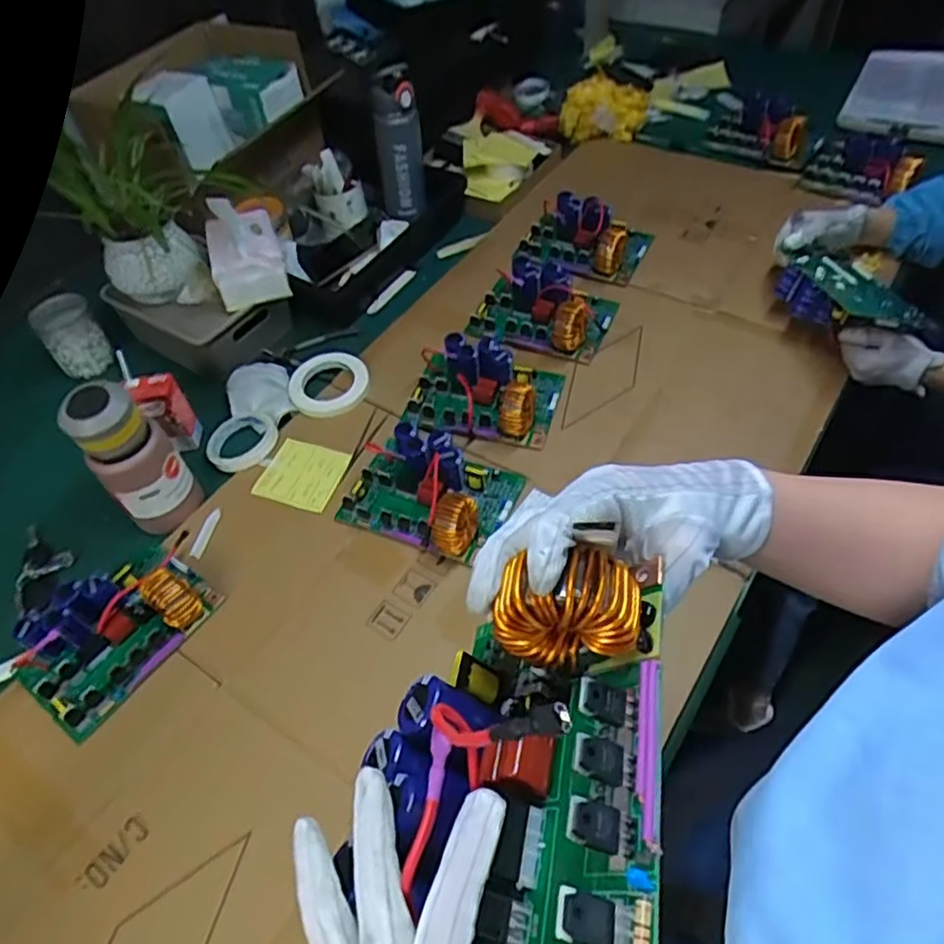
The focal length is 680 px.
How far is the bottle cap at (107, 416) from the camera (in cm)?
73.8
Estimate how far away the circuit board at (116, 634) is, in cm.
73.6
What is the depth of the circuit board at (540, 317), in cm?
98.1
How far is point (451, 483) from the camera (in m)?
0.774
